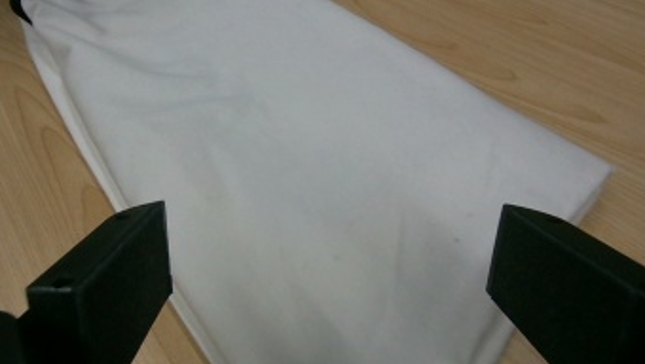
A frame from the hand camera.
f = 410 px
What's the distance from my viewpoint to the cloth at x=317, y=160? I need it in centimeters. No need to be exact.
20 cm
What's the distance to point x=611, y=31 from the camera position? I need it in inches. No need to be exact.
11 in
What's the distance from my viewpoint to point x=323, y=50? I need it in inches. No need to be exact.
9 in
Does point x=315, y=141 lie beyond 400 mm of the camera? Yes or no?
no
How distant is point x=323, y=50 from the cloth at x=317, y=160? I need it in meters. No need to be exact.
0.07 m
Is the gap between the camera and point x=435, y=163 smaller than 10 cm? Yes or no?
no
